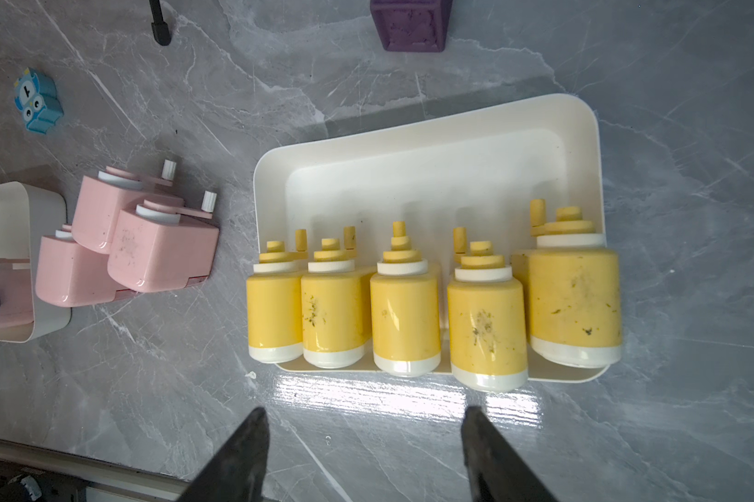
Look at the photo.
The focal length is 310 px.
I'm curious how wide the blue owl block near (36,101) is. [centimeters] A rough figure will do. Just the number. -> 6
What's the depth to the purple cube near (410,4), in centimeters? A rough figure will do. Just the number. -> 23
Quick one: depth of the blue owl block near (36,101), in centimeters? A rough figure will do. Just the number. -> 40
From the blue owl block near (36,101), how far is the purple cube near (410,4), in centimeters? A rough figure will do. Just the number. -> 50
